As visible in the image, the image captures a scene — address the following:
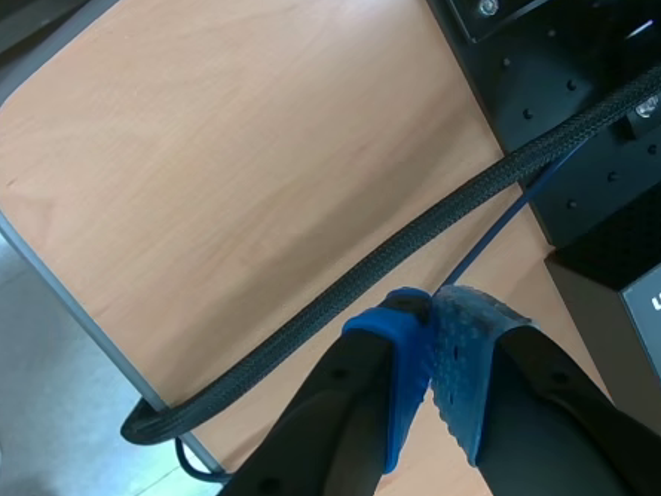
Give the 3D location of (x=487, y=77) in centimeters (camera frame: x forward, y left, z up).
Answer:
(31.5, -8.5, 9.1)

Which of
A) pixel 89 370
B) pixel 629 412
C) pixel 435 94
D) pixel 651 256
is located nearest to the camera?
pixel 651 256

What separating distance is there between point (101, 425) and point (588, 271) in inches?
40.06

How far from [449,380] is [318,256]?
208 mm

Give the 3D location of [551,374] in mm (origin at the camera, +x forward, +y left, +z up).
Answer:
(89, -35, -20)

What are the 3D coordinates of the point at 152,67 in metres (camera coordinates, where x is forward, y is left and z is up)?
(0.296, 0.085, 0.087)

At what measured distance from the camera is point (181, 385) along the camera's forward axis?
32.7 cm

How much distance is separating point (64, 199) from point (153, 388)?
10.9cm

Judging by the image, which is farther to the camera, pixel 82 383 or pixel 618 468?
pixel 82 383

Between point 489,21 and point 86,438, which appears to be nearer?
point 489,21

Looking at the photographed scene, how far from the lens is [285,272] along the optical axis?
1.064ft

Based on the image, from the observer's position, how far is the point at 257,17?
29.9 centimetres

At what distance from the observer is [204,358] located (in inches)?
12.83

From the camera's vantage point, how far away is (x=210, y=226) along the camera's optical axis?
1.031ft

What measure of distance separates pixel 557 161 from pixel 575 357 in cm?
12.9

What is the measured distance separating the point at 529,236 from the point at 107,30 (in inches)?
9.77

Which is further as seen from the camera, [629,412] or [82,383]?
[82,383]

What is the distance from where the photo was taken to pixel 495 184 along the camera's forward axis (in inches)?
11.66

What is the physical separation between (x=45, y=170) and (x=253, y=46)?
11.8 centimetres

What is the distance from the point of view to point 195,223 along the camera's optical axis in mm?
313

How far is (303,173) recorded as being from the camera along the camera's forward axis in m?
0.316

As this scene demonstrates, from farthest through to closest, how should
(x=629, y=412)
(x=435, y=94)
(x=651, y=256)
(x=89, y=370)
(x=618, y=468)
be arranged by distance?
(x=89, y=370) → (x=629, y=412) → (x=435, y=94) → (x=651, y=256) → (x=618, y=468)

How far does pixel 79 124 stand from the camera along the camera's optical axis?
29.6 centimetres
